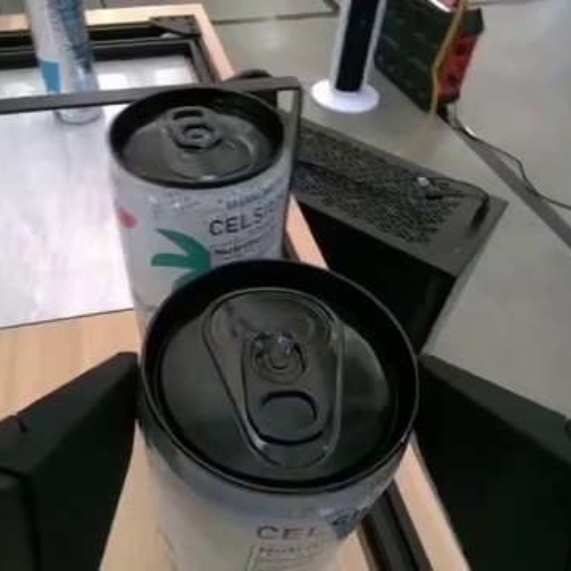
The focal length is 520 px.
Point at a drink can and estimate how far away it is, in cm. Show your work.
Pixel: (199, 175)
Edges: (118, 217), (288, 184)
Apparent size = sqrt((288 - 118)^2 + (217 - 184)^2) = 173 px
True size: about 5.4 cm
Distance from the camera = focal length * true size / apparent size = 520 * 5.4 / 173 = 16.2 cm
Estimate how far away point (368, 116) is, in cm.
220.3
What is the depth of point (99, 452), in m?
0.080
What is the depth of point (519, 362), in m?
1.403
